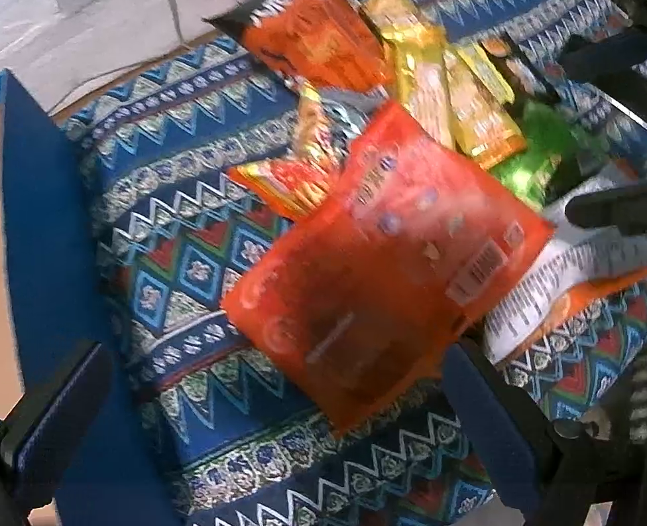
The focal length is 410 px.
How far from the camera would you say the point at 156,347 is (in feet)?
0.751

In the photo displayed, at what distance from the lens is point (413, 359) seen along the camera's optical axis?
0.622ft

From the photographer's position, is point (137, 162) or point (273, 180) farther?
point (137, 162)

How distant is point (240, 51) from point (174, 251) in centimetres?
19.5

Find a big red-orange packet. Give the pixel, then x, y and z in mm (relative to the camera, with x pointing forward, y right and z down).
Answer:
(384, 256), at (181, 28, -3)

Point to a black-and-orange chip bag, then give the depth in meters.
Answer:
(311,30), 0.234 meters

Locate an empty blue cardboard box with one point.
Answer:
[40,190]

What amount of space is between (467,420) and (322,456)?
0.430ft

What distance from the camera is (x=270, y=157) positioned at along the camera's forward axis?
0.290 metres

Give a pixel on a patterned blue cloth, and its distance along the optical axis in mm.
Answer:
(179, 203), 264 mm

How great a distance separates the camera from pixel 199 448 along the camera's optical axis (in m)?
0.208

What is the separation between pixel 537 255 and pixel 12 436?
20.0 cm

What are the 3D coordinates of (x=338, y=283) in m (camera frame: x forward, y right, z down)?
(0.192, 0.007, 0.010)

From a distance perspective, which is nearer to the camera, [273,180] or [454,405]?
[454,405]

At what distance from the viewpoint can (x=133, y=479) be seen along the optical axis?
0.176 metres

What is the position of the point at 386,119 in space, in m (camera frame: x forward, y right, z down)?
(0.182, 0.031, -0.066)

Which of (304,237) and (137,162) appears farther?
(137,162)

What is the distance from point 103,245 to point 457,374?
25.4cm

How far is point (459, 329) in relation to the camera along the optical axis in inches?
7.26

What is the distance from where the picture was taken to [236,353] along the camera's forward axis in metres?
0.225

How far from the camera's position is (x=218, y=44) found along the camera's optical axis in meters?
0.318
